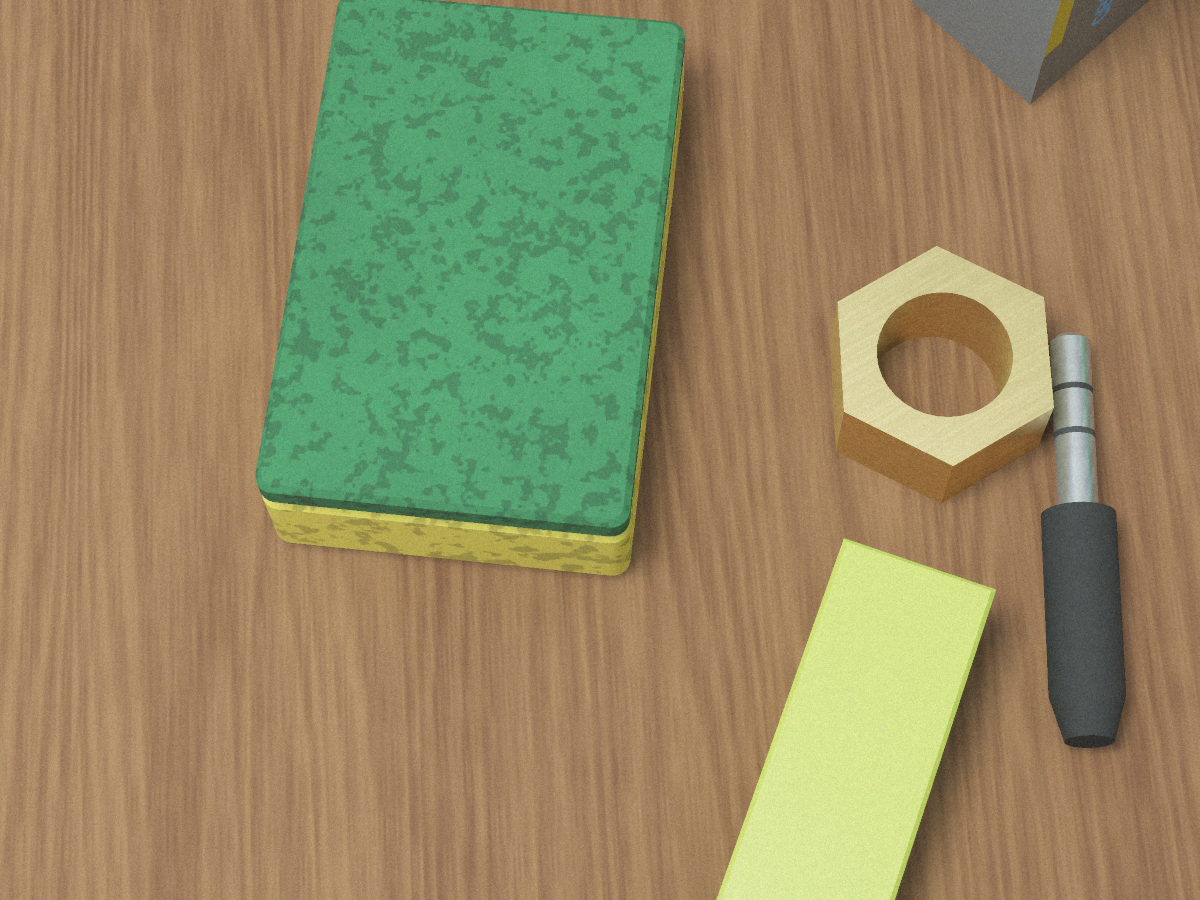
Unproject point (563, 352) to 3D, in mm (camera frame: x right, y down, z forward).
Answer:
(-6, -15, 375)

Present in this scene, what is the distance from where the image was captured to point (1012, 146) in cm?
41.5

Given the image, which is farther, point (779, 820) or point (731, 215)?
point (731, 215)

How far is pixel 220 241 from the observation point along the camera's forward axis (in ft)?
1.348

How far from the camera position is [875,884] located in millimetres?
351

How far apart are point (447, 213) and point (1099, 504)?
0.110 meters

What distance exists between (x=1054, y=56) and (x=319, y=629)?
5.95 inches

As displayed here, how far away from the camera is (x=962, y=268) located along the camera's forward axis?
0.388 m

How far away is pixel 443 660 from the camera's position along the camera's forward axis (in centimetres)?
38.4

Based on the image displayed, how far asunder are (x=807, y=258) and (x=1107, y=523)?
0.067m

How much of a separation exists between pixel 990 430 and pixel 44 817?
0.155 m

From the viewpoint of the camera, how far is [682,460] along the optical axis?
15.57 inches

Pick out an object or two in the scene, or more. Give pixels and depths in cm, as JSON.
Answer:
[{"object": "nut", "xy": [965, 319], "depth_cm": 39.4}]

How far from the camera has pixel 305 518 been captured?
378 millimetres

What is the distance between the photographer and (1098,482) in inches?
15.47

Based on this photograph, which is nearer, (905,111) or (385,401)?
(385,401)

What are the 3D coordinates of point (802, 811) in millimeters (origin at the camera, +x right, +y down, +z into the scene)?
(29, 52, 355)

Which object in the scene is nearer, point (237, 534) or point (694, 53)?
point (237, 534)
